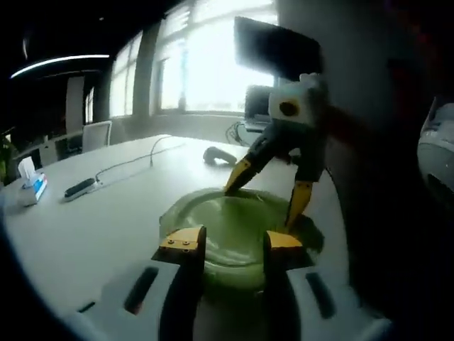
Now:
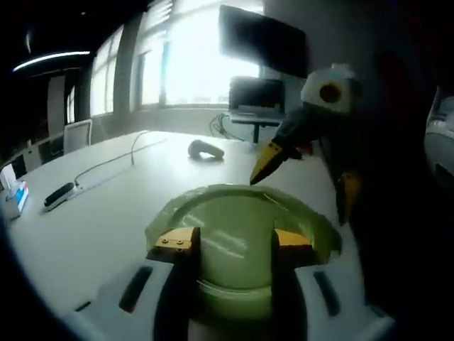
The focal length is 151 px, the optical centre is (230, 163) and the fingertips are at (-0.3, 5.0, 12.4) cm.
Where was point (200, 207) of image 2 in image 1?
[203, 206]
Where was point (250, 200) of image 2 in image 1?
[247, 202]
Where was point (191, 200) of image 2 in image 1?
[195, 200]
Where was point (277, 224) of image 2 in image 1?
[270, 225]
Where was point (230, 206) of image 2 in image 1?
[230, 206]
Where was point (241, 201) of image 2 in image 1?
[239, 202]
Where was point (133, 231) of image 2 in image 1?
[146, 225]
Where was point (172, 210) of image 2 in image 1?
[179, 208]
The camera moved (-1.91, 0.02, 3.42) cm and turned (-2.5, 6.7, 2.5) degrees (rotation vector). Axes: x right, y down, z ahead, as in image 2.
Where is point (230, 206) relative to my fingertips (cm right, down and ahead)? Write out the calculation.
Match in image 1: (230, 206)
Lens distortion: small
With the camera's turn undone = (230, 206) rotated by (2.5, -6.7, -2.5) degrees = (214, 200)
Disparity in x = 214 - 230 = -16 px
Pixels from centre = 214 - 230 = -16 px
Depth = (focal length × move right - pixels from centre × move ahead) / disparity = (151 × (-1.91) - (-16) × 3.42) / (-16) = (-288.41 - (-54.72)) / (-16) = -233.69 / (-16) = 14.6 cm
Right of the camera = (x - centre x) × depth / focal length = (230 - 230) × 14.6 / 151 = 0.0 cm
Down from the camera = (y - centre y) × depth / focal length = (206 - 163) × 14.6 / 151 = 4.2 cm
Offset = (right, down, depth) - fingertips = (0.0, 4.2, 14.6) - (-0.3, 5.0, 12.4) = (0.3, -0.8, 2.2) cm
Would closing now pinch that exact spot? no
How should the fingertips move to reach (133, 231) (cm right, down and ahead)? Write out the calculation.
Match in image 1: (146, 225)
Lens distortion: too large to triangulate
Estimated depth ≈ 17.9 cm
Right of the camera ≈ -15.2 cm
Down from the camera ≈ 10.6 cm
Offset = (right, down, depth) - fingertips = (-15.2, 10.6, 17.9) - (-0.3, 5.0, 12.4) = (-14.9, 5.6, 5.5) cm
Would closing now pinch that exact spot? no
